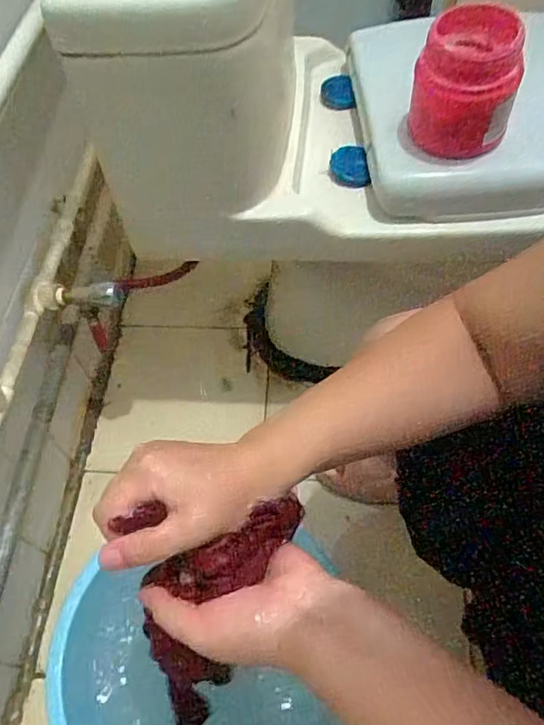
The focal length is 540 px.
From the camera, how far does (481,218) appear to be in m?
0.59

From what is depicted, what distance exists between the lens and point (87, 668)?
66.4 centimetres

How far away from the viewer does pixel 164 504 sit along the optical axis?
1.061ft

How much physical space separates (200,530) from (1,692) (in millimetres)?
612

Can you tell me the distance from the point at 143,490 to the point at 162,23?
374mm

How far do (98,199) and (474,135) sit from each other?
1.946 ft

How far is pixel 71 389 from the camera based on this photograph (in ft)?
3.19

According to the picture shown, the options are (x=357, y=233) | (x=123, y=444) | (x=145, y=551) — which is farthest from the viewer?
(x=123, y=444)

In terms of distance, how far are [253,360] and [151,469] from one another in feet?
2.27

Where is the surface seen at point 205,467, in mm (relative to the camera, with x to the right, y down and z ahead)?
(-42, 66, 339)

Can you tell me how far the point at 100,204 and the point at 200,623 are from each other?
0.74 meters

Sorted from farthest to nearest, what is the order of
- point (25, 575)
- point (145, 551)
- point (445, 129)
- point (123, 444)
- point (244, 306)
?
point (244, 306) > point (123, 444) > point (25, 575) > point (445, 129) > point (145, 551)

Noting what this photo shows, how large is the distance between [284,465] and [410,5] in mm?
1046

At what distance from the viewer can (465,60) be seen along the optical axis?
1.672ft

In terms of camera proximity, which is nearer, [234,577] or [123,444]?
[234,577]

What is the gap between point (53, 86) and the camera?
74.9cm

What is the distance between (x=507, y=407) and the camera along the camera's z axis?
0.40m

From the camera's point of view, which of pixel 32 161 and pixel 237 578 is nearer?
pixel 237 578

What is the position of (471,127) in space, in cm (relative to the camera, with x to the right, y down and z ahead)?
(19.9, -23.5, 54.5)

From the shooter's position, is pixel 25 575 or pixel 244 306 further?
pixel 244 306

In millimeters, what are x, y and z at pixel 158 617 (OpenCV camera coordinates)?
(-71, 159, 337)

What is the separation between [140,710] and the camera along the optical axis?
656 millimetres

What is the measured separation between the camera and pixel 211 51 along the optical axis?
0.46 m
